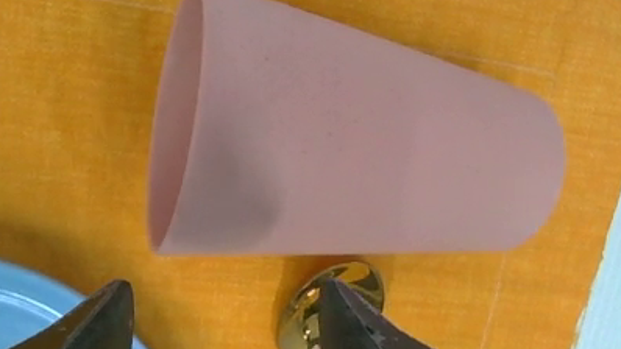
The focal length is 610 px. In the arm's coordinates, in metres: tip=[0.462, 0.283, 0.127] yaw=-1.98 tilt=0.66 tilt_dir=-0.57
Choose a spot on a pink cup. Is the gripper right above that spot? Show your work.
Pink cup: at (309, 134)
Where the gripper would land: (212, 251)
Error right in the picture ≈ 0.027 m
Error up in the picture ≈ 0.034 m
Picture right, in the arm's axes = (cos(yaw), sin(yaw)) = (cos(-1.98), sin(-1.98)) = (-0.398, -0.917)
Picture up, in the arm's axes = (-sin(yaw), cos(yaw)) = (0.917, -0.398)
Move = error right × picture right + error up × picture up = 0.027 × (-0.398, -0.917) + 0.034 × (0.917, -0.398) = (0.020, -0.038) m
New position = tip + move = (0.462, 0.283) + (0.020, -0.038) = (0.482, 0.245) m
Distance to move = √(0.020² + (-0.038)²) = 0.043 m
Lined up (within 0.02 m)? 0.043 ≥ 0.02, so no
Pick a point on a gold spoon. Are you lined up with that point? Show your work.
Gold spoon: at (298, 348)
Where the gripper would land: (212, 251)
Error right in the picture ≈ 0.042 m
Error up in the picture ≈ -0.064 m
Picture right, in the arm's axes = (cos(yaw), sin(yaw)) = (cos(-1.98), sin(-1.98)) = (-0.398, -0.917)
Picture up, in the arm's axes = (-sin(yaw), cos(yaw)) = (0.917, -0.398)
Move = error right × picture right + error up × picture up = 0.042 × (-0.398, -0.917) + (-0.064) × (0.917, -0.398) = (-0.075, -0.013) m
New position = tip + move = (0.462, 0.283) + (-0.075, -0.013) = (0.387, 0.270) m
Distance to move = √((-0.075)² + (-0.013)²) = 0.076 m
Lined up (within 0.02 m)? 0.076 ≥ 0.02, so no
